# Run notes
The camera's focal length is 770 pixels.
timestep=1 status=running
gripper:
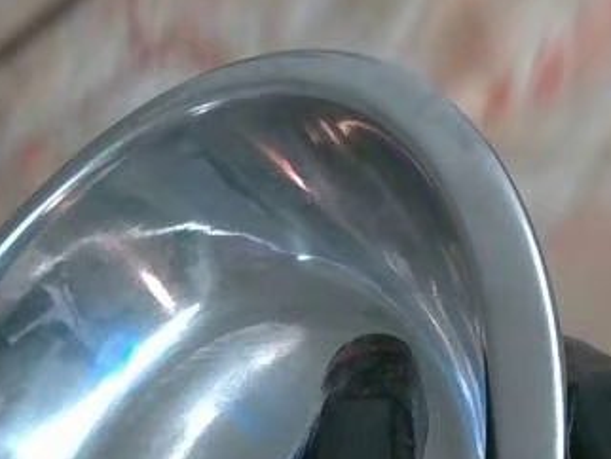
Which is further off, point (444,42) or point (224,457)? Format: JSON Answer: {"answer": "point (444,42)"}
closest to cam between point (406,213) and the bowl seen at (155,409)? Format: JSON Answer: {"answer": "point (406,213)"}
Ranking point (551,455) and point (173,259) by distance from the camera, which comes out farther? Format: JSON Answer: {"answer": "point (173,259)"}
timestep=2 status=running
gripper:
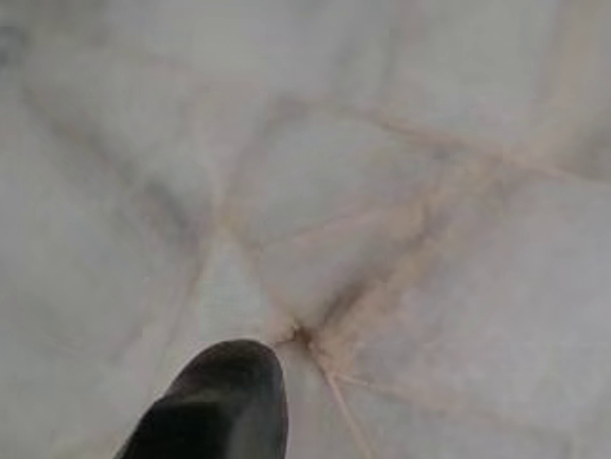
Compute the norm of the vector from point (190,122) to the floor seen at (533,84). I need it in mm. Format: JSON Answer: {"answer_mm": 357}
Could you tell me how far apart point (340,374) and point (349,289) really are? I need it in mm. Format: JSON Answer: {"answer_mm": 80}
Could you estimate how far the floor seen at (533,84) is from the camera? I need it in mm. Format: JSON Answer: {"answer_mm": 723}
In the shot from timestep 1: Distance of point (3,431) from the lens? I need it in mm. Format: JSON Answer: {"answer_mm": 183}
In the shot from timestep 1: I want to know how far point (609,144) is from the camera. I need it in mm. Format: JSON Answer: {"answer_mm": 190}
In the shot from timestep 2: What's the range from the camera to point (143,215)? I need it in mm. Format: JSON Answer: {"answer_mm": 818}
